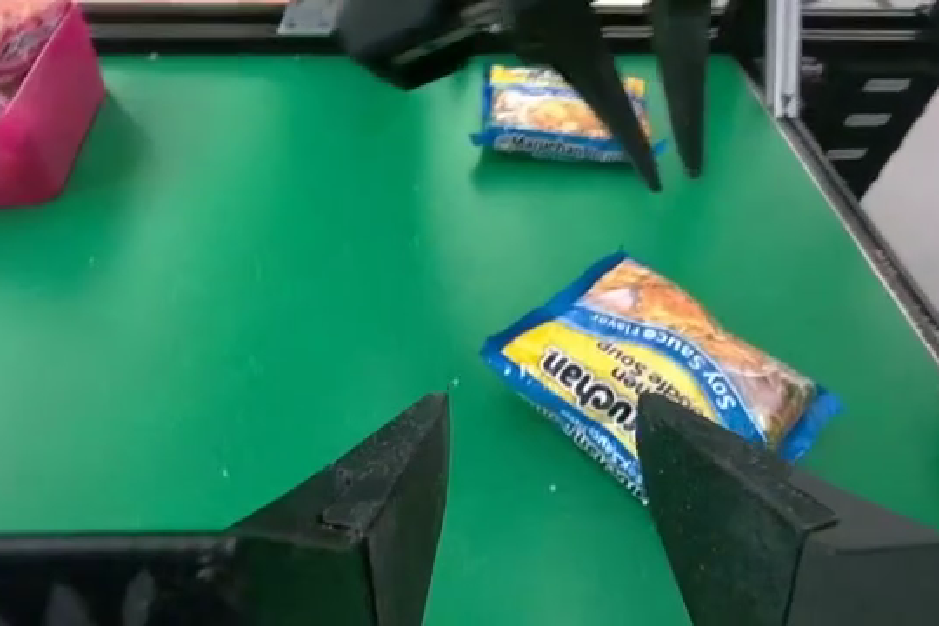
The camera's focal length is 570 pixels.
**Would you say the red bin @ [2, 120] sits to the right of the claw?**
No.

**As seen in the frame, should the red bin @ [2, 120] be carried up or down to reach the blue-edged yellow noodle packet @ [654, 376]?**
down

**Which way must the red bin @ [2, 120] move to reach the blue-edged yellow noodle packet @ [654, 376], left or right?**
right

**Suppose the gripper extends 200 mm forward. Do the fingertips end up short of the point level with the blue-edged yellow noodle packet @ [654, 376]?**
No.

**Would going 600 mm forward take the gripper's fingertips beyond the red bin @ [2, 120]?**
Yes.

